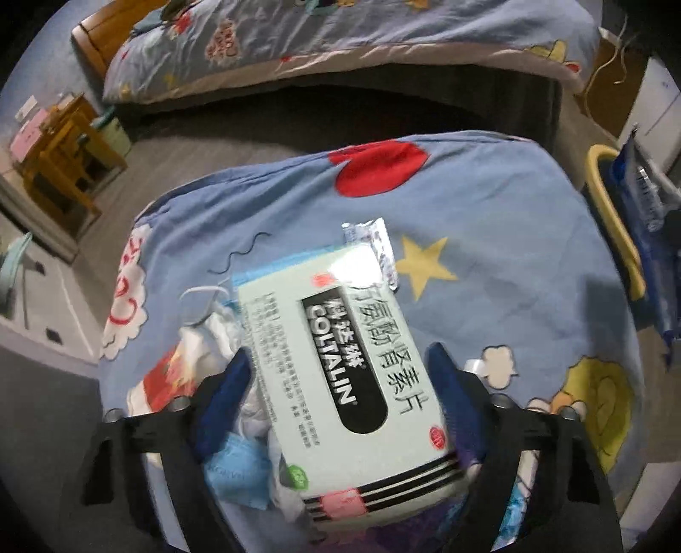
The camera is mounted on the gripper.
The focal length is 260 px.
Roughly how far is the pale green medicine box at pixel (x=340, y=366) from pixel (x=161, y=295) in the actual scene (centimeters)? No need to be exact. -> 19
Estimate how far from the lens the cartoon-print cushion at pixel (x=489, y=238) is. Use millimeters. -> 180
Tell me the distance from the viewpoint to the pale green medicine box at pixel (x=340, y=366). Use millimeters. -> 104
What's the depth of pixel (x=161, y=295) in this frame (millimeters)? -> 196
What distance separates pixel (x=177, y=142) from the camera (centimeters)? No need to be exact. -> 77
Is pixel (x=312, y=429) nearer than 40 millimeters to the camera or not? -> No.
